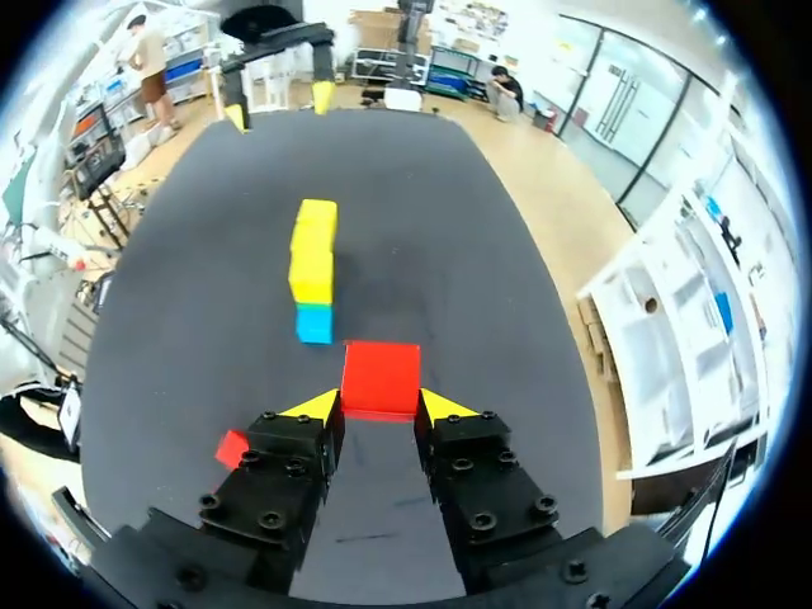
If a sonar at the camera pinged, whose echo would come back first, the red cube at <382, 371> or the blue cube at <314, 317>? the red cube
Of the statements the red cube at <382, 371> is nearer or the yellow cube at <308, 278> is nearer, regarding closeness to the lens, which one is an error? the yellow cube is nearer
